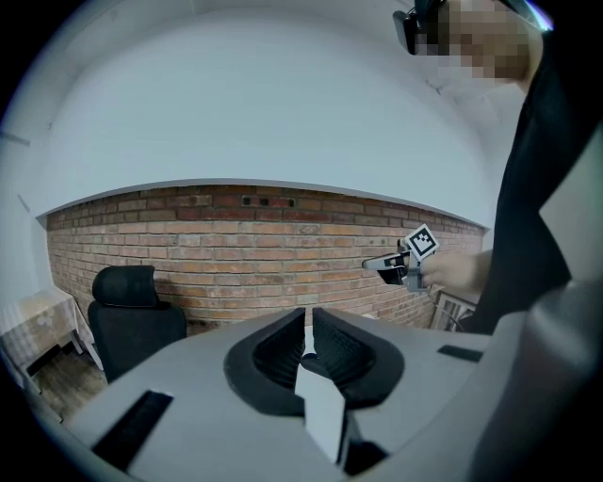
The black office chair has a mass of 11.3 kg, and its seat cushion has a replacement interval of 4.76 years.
(1) Can you tell me which is farther away, the spot at pixel (x=260, y=265) or the spot at pixel (x=355, y=254)? Use a full sentence.
Solution: Of the spot at pixel (x=260, y=265) and the spot at pixel (x=355, y=254), the more distant from the viewpoint is the spot at pixel (x=355, y=254).
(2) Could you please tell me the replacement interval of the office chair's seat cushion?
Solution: The seat cushion's replacement interval is 4.76 years.
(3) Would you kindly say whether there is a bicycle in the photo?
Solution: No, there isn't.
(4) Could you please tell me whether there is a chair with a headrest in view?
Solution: Yes, there is a chair with a headrest on the left.
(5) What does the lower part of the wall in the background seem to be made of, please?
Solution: It seems to be made of reddish-brown bricks.
(6) For the brick wall at (x=236, y=253) and the spot at pixel (x=302, y=289), whose distance to the camera is larger? Use a full sentence.
Solution: Depth comparison of the brick wall at (x=236, y=253) and the spot at pixel (x=302, y=289): the farther is the spot at pixel (x=302, y=289).
